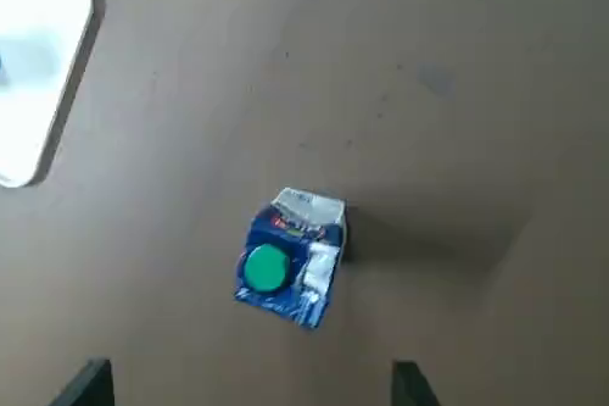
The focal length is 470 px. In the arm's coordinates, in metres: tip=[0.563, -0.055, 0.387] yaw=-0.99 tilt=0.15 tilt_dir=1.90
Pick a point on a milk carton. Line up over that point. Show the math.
Milk carton: pixel (292, 257)
Where the gripper would land: (309, 254)
Error right in the image ≈ -0.014 m
Error up in the image ≈ -0.004 m
Image right, in the arm's axes = (cos(yaw), sin(yaw)) = (cos(-0.99), sin(-0.99)) = (0.549, -0.836)
Image up, in the arm's axes = (-sin(yaw), cos(yaw)) = (0.836, 0.549)
Move = error right · image right + error up · image up = -0.014 · (0.549, -0.836) + (-0.004) · (0.836, 0.549) = (-0.011, 0.010) m
Goal = tip + move = (0.563, -0.055) + (-0.011, 0.010) = (0.552, -0.045) m
Distance to move = √((-0.011)² + 0.010²) = 0.015 m
Lined up to begin with (within 0.02 m)? 0.015 < 0.02, so yes
